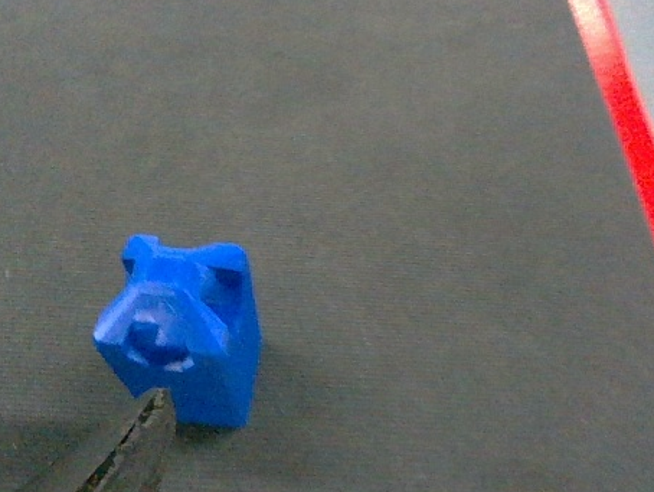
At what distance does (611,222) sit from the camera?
13.44 inches

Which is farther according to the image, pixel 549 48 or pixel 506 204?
pixel 549 48

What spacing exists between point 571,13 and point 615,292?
286 mm

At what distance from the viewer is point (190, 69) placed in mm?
409

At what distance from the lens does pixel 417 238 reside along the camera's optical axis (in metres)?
0.326

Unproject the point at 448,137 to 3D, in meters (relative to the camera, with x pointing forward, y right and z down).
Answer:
(0.380, 0.081, -0.072)

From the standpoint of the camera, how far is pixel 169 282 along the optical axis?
195 mm

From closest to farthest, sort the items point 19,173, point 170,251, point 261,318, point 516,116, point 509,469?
point 170,251, point 509,469, point 261,318, point 19,173, point 516,116

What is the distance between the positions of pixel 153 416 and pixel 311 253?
0.746ft

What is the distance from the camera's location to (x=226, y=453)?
0.251 meters

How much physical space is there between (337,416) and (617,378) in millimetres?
140

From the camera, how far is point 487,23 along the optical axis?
466 mm

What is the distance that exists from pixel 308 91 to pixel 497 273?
184 mm

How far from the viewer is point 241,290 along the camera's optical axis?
0.692 feet

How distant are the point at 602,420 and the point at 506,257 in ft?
0.321

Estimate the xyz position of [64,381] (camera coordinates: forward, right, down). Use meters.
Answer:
(0.269, -0.120, 0.062)

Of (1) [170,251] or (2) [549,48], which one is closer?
(1) [170,251]

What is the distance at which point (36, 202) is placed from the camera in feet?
1.084

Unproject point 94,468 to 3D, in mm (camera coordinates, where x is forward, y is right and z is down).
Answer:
(79, -31, 30)

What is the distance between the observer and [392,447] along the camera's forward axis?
0.838 feet

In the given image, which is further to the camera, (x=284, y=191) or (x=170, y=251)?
(x=284, y=191)

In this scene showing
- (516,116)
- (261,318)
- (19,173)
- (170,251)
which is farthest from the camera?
(516,116)

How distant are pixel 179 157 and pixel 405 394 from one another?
19.7 centimetres
